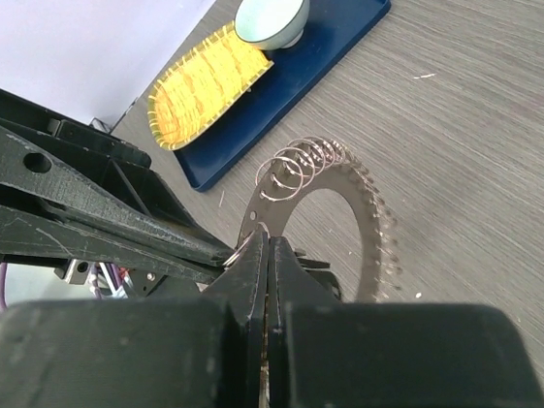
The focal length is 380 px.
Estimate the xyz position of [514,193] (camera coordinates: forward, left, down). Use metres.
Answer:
(0.336, -0.219, -0.010)

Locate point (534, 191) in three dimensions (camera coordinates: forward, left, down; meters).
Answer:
(0.329, -0.232, -0.011)

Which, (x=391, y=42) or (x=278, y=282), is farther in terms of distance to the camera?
(x=391, y=42)

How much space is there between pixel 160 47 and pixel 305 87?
37.5 centimetres

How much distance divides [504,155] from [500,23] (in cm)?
15.0

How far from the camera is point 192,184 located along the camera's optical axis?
0.542 meters

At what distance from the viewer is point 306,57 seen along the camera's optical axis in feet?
1.672

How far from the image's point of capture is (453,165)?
0.371m

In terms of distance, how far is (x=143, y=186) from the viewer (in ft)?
0.632

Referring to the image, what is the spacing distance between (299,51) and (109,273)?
1.435ft

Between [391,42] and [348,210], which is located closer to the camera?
[348,210]

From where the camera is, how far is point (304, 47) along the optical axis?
517 mm

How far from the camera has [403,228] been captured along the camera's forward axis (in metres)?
0.379

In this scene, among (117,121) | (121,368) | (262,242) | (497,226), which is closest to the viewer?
(121,368)

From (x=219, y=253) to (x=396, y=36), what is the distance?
1.346 feet

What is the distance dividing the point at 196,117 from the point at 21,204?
45.6 centimetres

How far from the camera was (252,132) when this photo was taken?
52.0cm

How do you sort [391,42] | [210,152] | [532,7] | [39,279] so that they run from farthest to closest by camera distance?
[39,279]
[210,152]
[391,42]
[532,7]

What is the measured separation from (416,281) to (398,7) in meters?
0.334

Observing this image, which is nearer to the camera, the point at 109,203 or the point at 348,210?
the point at 109,203

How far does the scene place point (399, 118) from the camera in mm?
416

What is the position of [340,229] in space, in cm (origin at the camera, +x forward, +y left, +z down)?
(41.4, -7.5, 2.7)

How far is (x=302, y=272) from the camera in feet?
0.332
